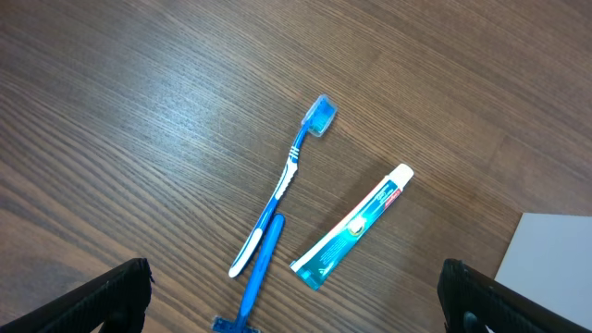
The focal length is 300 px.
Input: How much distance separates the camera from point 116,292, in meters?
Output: 0.078 m
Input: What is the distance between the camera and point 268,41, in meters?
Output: 0.299 m
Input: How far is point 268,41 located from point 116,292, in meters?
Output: 0.273 m
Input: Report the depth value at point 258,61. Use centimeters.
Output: 29.5 cm
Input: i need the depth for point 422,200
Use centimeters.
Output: 30.1 cm
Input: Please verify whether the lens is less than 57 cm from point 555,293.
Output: Yes
